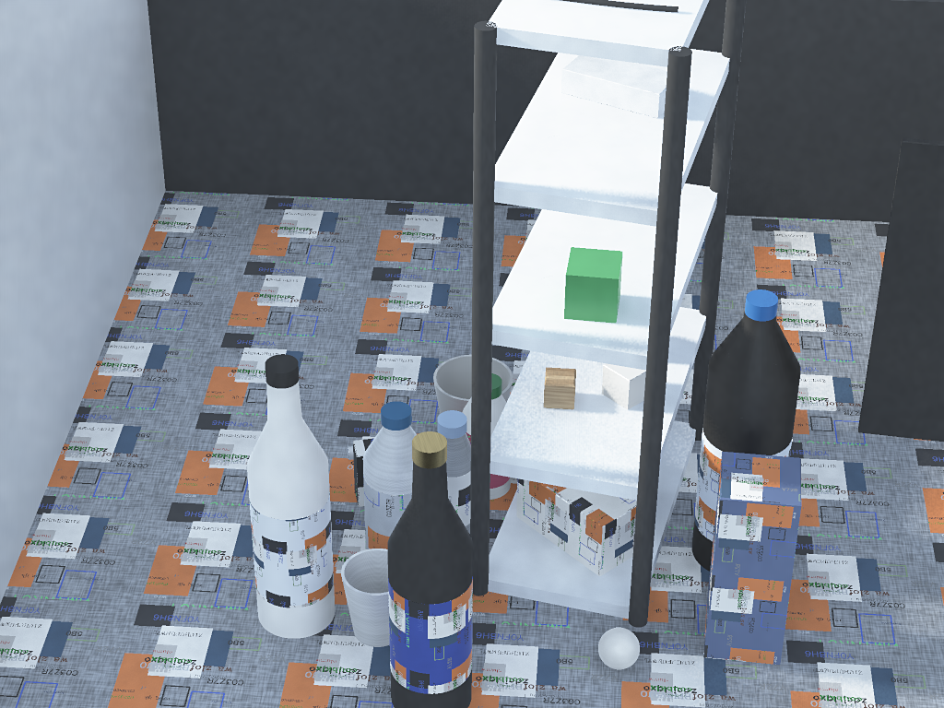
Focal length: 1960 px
Prompt: how about the block at (623, 384), is it farther than 4.2 m from the camera
Format: JSON
Response: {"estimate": false}

Prompt: Depth of the bottle at (430, 590) from the viewer? I need it in metres. A rough figure will do. Format: JSON
Response: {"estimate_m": 1.7}

Prompt: Who's farther from the camera here, the spot at pixel (708, 610) or the spot at pixel (99, 346)? Format: JSON
Response: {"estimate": "spot at pixel (99, 346)"}

Prompt: How far away from the viewer does the cube at (593, 285) sit? I need it in metres. A rough figure will do. Format: JSON
Response: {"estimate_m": 1.8}

Prompt: Find the distance between the ball at (619, 648) and the camera. I need it in metres. A rough figure will do. Format: JSON
Response: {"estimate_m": 1.8}

Prompt: Report the point-to-point distance between the bottle at (430, 590) and the ball at (619, 648). I need it in metres. A rough figure will do. Format: JSON
Response: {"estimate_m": 0.2}

Prompt: Distance of the block at (623, 384) relative to the cube at (593, 285)? I need it in metres. A rough figure will do. Format: JSON
Response: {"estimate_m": 0.2}

